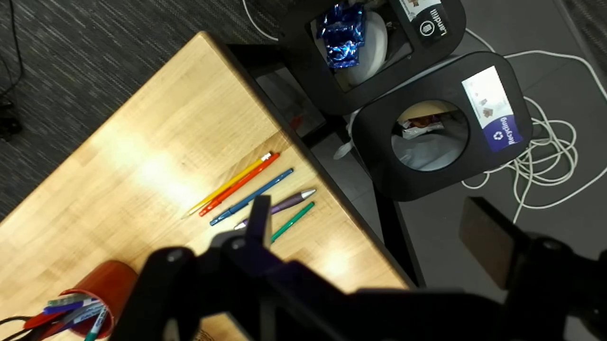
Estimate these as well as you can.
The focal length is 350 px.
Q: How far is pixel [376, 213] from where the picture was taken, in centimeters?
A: Roughly 157.0 cm.
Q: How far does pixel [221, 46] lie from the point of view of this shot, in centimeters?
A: Roughly 44.4 cm from the viewpoint.
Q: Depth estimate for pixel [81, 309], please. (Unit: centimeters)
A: It's roughly 51.5 cm from the lens.
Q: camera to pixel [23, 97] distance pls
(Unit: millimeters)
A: About 1600 mm.
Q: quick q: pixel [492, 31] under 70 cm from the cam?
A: No.
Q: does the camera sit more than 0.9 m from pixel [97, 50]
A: Yes.
